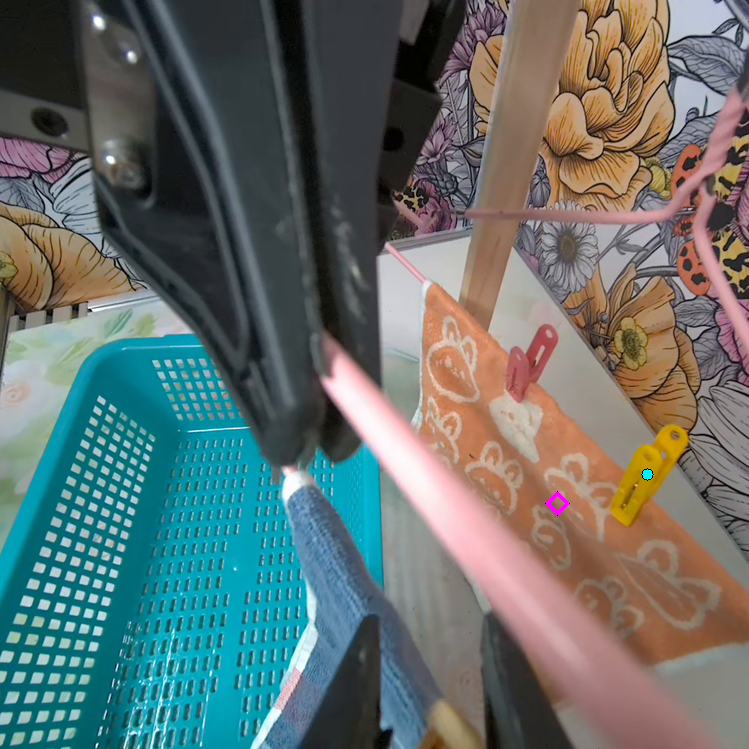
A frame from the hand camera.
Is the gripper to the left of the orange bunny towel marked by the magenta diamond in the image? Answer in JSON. {"estimate": true}
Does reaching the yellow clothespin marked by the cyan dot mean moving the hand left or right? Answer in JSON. {"estimate": "right"}
